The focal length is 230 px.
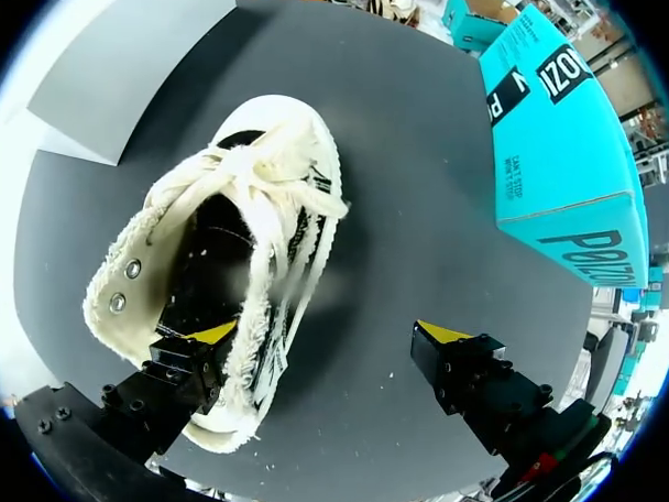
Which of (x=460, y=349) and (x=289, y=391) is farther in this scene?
(x=289, y=391)

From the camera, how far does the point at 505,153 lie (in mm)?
179

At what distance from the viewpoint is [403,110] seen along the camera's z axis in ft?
0.614

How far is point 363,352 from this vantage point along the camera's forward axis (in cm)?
17.0

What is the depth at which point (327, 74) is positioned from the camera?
0.589ft

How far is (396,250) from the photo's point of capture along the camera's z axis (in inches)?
7.01

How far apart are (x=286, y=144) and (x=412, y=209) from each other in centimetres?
12.1

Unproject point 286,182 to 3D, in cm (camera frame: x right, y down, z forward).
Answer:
(-2.1, -3.0, 9.8)

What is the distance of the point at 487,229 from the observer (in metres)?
0.192

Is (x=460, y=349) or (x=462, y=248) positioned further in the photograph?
(x=462, y=248)

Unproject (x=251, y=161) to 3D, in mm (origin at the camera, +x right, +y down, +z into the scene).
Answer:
(-36, -39, 91)

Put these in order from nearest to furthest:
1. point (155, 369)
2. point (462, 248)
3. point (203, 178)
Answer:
point (155, 369) < point (203, 178) < point (462, 248)

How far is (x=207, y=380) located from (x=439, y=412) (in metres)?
0.224

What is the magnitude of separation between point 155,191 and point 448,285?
0.216m

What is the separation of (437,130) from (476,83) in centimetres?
14.3

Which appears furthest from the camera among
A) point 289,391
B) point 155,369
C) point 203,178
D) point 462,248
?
point 462,248

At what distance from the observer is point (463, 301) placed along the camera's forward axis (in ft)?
0.606

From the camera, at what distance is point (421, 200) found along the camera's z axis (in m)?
0.183

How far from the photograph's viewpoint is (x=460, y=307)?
184 millimetres

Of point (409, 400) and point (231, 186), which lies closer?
point (231, 186)

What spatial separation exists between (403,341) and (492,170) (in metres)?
0.199

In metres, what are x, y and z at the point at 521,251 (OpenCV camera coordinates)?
(0.210, 0.002, 0.199)

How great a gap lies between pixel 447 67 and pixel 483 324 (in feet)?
1.009
